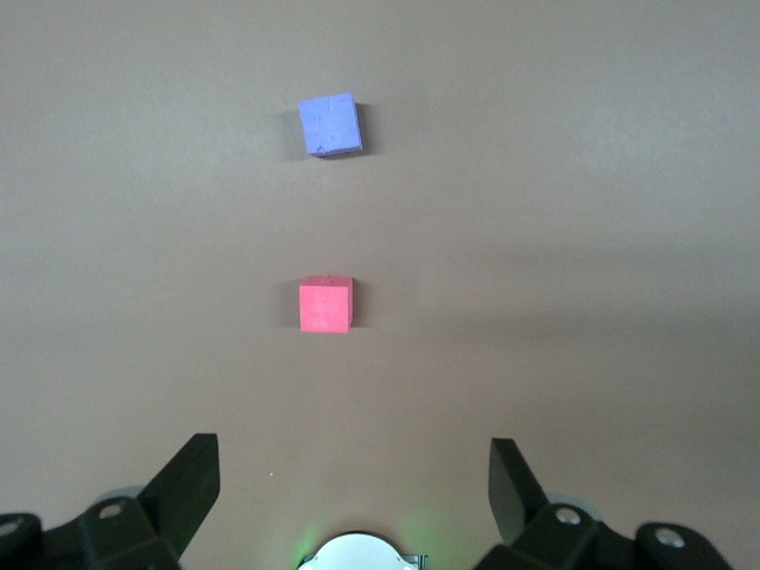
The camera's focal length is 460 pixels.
> What depth would a depth sensor at the camera report for the red-pink block near [325, 296]?
56.6 centimetres.
> I'm about to grab the red-pink block near [325, 296]. How wide is it?
6.5 centimetres.
> Can the hand, opened 12 centimetres, get around the purple-blue block near [328, 118]?
Yep.
> Not the pixel distance, the real one: how far is the purple-blue block near [328, 118] from the red-pink block near [325, 296]?
20.8 centimetres.
